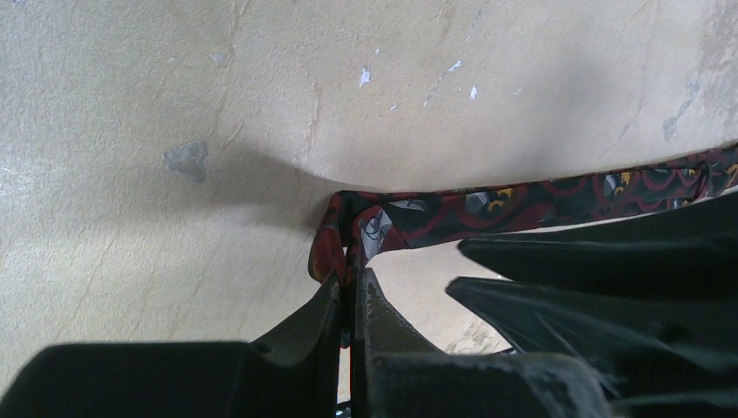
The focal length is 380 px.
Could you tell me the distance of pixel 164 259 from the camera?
0.529 ft

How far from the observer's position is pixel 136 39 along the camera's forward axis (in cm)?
12.4

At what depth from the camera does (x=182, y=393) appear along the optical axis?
0.103 feet

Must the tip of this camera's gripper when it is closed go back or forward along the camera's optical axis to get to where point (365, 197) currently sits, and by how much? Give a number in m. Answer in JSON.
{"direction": "forward", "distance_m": 0.047}

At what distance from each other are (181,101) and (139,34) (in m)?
0.024

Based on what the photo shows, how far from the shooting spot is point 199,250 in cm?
16.8

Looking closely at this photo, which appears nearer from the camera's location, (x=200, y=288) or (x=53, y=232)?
(x=53, y=232)

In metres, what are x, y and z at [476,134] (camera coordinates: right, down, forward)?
(0.061, -0.047, 0.225)

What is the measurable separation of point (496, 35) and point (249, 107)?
137 millimetres

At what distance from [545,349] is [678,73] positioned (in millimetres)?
299

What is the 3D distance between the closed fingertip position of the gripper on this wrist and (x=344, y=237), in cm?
3.7

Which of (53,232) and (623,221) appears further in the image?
(623,221)

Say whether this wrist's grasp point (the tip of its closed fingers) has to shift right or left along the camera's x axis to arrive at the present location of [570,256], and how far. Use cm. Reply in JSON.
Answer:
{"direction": "right", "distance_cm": 9.3}

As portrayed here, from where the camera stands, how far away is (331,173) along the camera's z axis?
7.29 inches

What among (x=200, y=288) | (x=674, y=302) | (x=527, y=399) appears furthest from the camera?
(x=200, y=288)

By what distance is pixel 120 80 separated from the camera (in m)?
0.127

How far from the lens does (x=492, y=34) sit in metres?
0.199

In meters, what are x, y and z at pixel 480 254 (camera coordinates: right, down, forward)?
(0.052, 0.021, 0.183)

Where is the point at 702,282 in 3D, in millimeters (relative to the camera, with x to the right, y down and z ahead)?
(130, 28, 146)

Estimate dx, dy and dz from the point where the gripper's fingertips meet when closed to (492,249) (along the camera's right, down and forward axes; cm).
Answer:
(6.4, -0.7, 2.9)

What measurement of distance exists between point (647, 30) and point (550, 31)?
0.109m

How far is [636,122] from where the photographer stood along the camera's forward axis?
12.51 inches

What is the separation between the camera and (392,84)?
18.1 cm

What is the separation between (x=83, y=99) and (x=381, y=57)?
11.7 cm

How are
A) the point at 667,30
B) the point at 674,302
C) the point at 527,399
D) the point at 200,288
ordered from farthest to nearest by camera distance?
the point at 667,30 → the point at 200,288 → the point at 674,302 → the point at 527,399

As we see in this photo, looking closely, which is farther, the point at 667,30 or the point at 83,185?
the point at 667,30

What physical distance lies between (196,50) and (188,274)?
96mm
